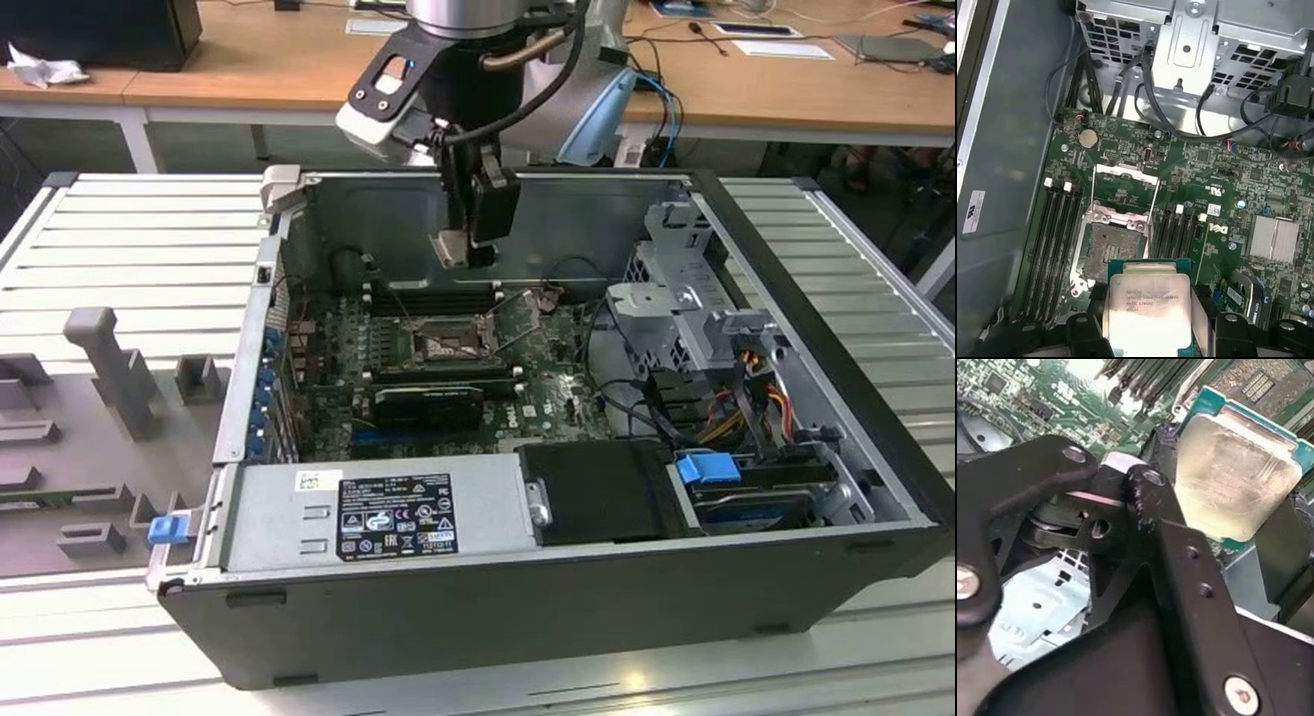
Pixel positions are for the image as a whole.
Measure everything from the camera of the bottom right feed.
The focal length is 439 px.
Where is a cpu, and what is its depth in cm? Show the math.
Pixel: (1237, 484)
Opposite edges: (1177, 443), (1281, 502)
Size in pixels = √((1281 − 1177)² + (502 − 443)²) = 120 px
Physical size ≈ 4.2 cm
Distance = focal length × physical size ÷ size in pixels = 439 × 4.2 ÷ 120 = 15.4 cm
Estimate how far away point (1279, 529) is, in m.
0.15
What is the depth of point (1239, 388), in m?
0.28
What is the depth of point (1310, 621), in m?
0.10
